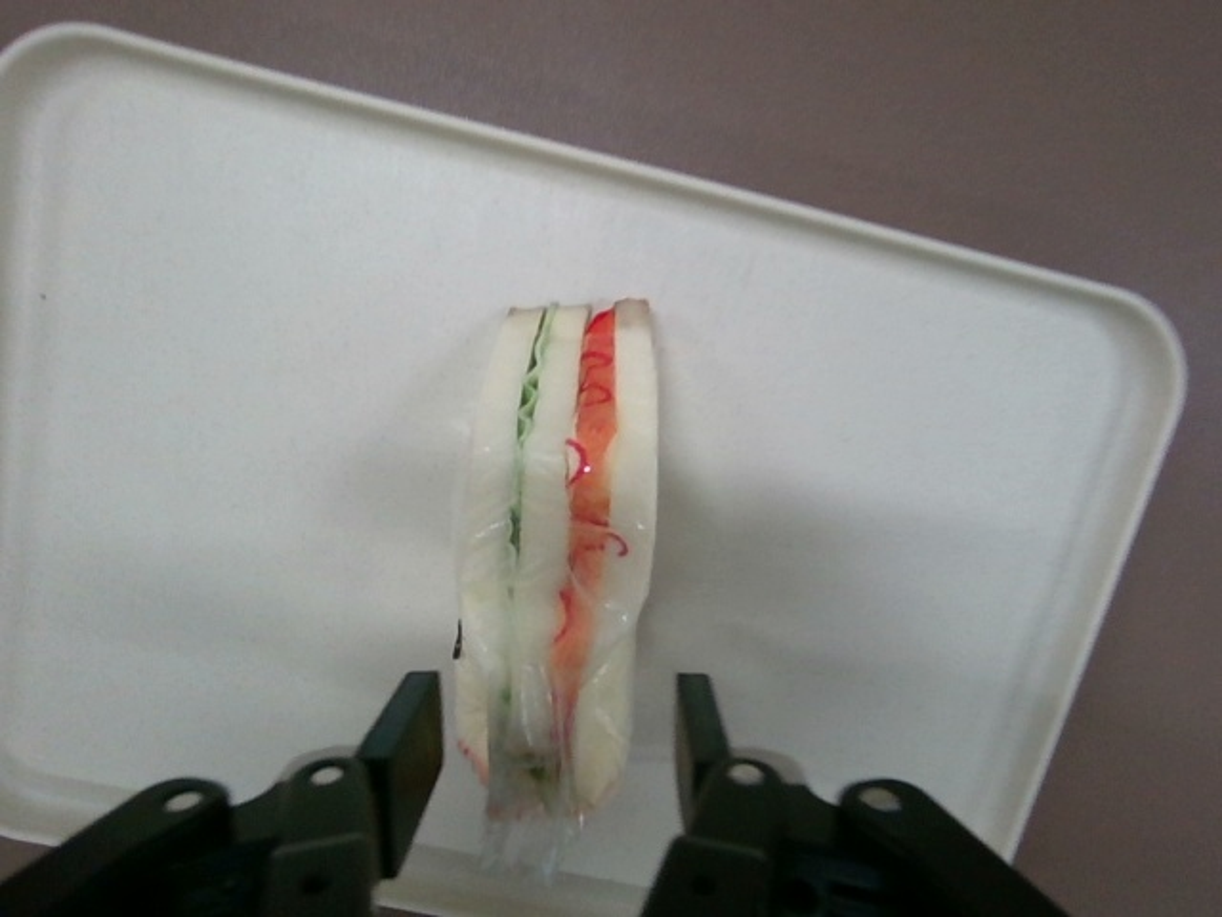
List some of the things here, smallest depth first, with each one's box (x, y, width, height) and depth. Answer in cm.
- wrapped sandwich: [454, 300, 203, 571], 18.2 cm
- white tray: [0, 27, 1184, 888], 23.6 cm

